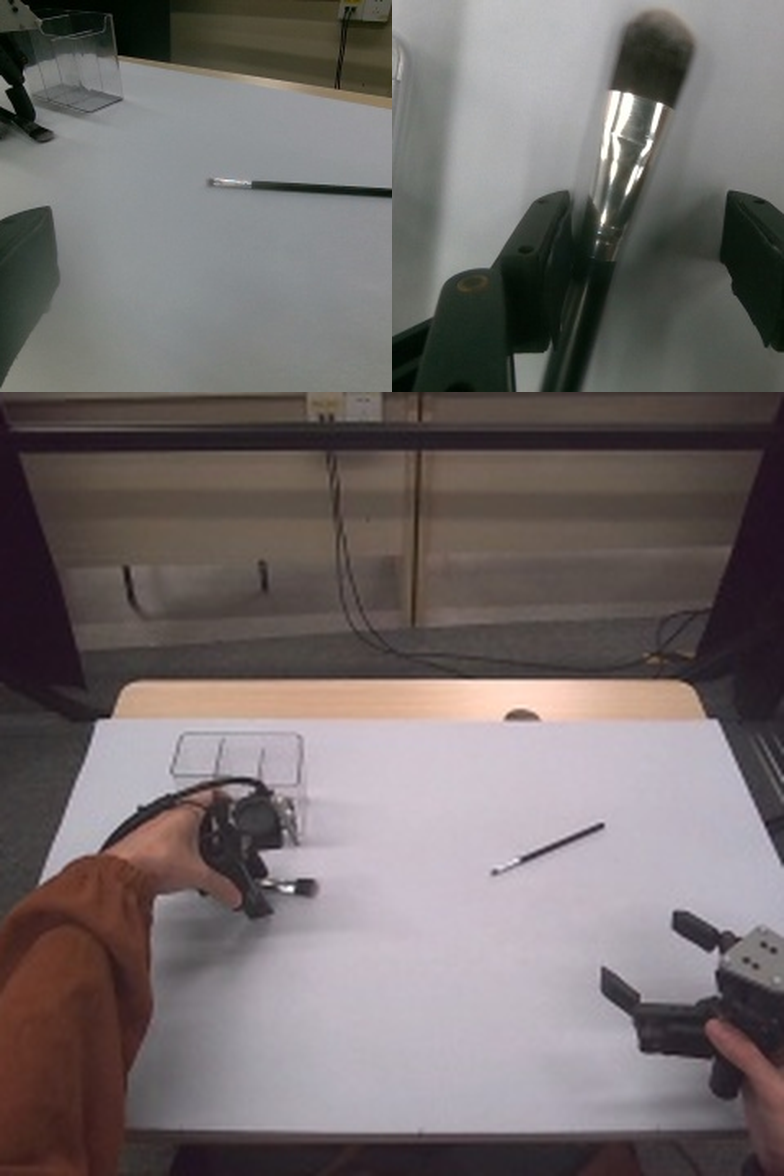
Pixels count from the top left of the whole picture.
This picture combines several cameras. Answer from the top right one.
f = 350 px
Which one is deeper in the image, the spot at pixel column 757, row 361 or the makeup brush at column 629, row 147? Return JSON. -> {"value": "spot at pixel column 757, row 361"}
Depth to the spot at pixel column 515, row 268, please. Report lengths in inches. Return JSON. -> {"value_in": 2.5}
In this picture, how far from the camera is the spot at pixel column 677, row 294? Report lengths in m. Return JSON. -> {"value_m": 0.106}
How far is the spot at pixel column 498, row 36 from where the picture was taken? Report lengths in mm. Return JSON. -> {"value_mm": 100}
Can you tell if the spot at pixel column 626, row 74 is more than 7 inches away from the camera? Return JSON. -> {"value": false}
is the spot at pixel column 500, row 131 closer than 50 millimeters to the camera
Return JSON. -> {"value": false}
